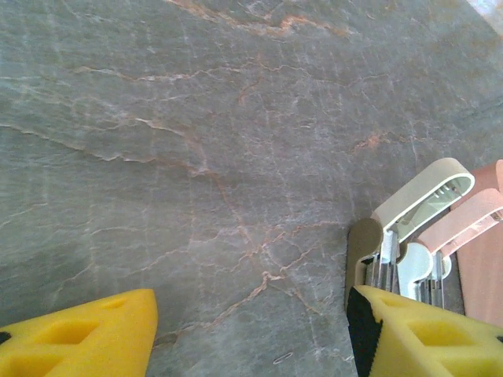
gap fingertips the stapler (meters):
0.172
